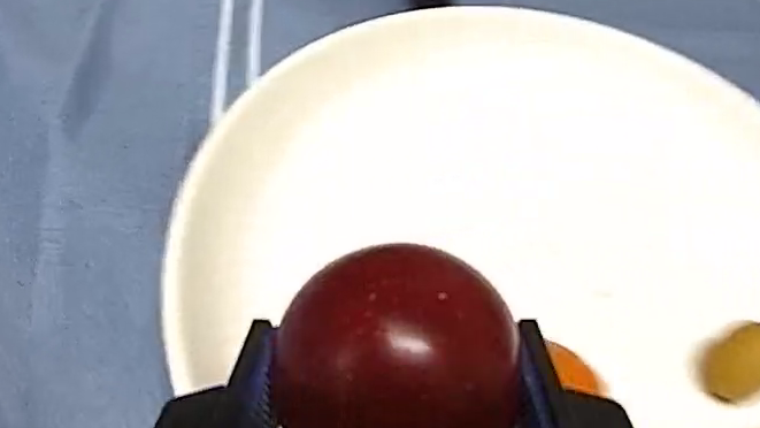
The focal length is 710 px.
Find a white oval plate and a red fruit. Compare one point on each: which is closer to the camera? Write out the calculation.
White oval plate: pixel (636, 201), depth: about 25.6 cm
Red fruit: pixel (393, 379), depth: about 9.0 cm
Comparison: 9.0 < 25.6
Answer: red fruit
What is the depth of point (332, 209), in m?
0.224
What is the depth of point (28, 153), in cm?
21.9
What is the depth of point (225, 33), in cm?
28.8
